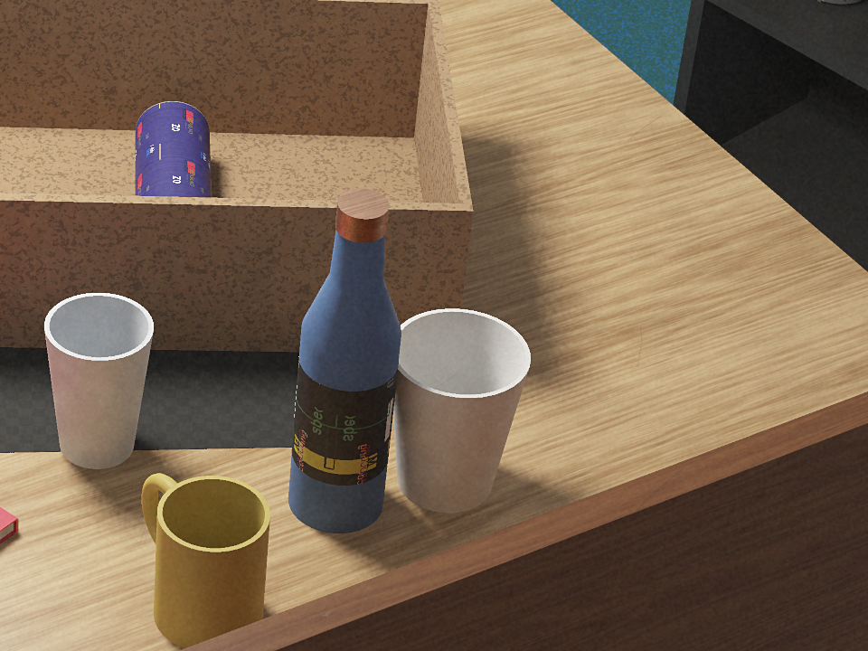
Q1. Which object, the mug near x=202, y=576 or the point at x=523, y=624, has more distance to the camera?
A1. The mug near x=202, y=576, it's more distant.

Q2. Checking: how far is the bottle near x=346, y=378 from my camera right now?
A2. 1.6m or so.

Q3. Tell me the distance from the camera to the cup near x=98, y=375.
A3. Depth: 1.7m.

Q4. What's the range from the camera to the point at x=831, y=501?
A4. Maybe 1.4m.

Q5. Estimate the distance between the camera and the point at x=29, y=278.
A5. Approximately 1.8m.

